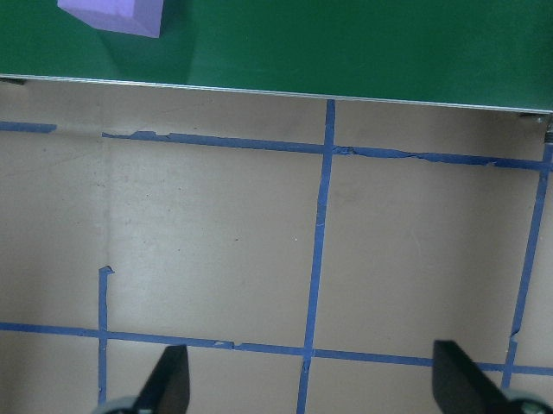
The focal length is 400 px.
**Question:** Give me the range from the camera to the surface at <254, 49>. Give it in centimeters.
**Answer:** 35.9 cm

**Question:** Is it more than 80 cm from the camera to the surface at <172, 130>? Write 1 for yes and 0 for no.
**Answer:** 0

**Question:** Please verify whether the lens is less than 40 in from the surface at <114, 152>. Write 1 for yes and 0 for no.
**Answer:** 1

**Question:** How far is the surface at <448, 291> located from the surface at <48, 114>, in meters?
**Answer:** 0.491 m

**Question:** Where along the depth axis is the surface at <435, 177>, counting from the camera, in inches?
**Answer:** 17.4 in

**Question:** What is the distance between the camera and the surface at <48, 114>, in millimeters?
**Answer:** 440 mm

